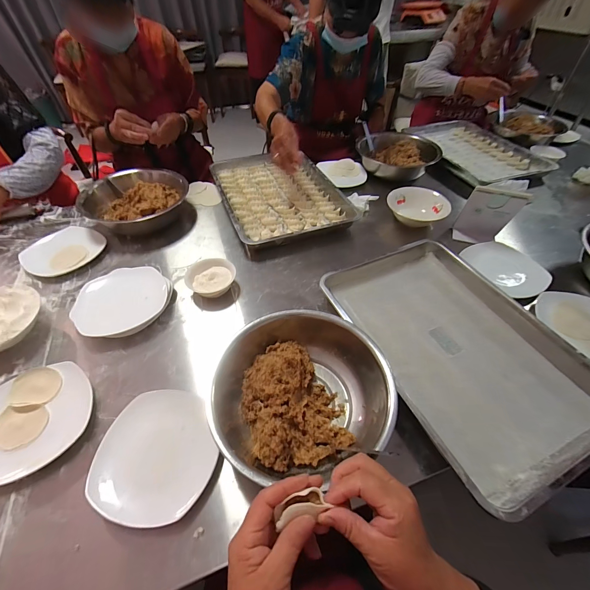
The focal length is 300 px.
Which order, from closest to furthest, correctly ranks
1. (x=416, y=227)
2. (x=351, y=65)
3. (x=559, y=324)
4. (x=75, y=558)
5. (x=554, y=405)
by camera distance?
(x=75, y=558) < (x=554, y=405) < (x=559, y=324) < (x=416, y=227) < (x=351, y=65)

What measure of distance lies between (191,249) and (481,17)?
1.413m

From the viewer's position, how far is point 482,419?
0.488 m

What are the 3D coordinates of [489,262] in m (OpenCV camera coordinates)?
(0.452, -0.077, 0.688)

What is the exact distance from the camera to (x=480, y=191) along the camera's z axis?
69.2 centimetres

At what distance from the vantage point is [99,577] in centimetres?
36.5

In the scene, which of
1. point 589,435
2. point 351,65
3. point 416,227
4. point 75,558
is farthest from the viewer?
point 351,65

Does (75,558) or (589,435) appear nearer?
(75,558)

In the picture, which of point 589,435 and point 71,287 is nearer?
point 589,435

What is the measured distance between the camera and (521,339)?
57.6 cm

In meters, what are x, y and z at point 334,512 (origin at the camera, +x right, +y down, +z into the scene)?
(0.035, 0.192, 0.261)

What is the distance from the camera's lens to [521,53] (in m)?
1.219

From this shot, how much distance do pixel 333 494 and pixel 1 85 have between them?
1229 mm

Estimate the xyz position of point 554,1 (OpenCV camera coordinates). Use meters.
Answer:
(1.503, -1.701, 1.709)

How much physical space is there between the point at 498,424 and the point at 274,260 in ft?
1.835

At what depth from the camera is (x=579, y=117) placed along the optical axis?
1.955 m

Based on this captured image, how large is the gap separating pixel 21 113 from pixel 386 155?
109.9 centimetres

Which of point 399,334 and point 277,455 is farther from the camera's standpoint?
point 399,334

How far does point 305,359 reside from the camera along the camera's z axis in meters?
0.539

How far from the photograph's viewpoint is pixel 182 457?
0.444 metres

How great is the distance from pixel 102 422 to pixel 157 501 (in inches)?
6.66

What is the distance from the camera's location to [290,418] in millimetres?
432

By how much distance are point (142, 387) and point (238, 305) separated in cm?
24.3
